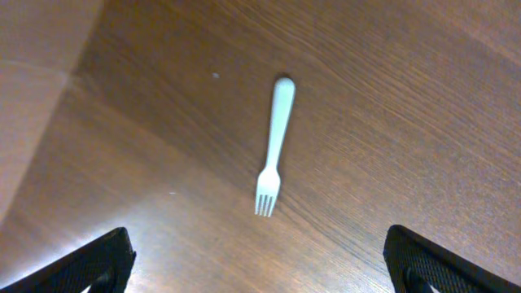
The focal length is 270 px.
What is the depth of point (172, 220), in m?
0.342
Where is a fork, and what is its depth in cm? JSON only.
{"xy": [269, 181], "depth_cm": 31.7}
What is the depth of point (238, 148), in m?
0.321
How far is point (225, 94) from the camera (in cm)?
31.7
